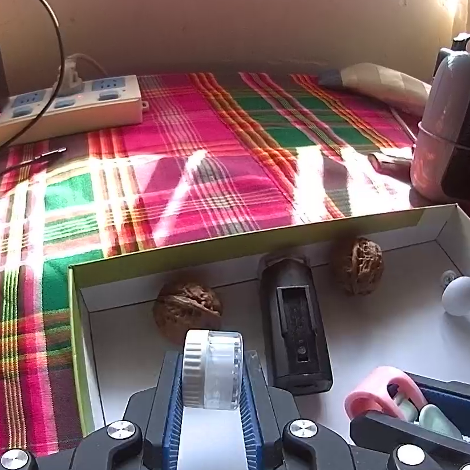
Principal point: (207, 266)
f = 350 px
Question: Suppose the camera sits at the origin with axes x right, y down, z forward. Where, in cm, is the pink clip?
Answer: (5.5, 4.1, 10.3)

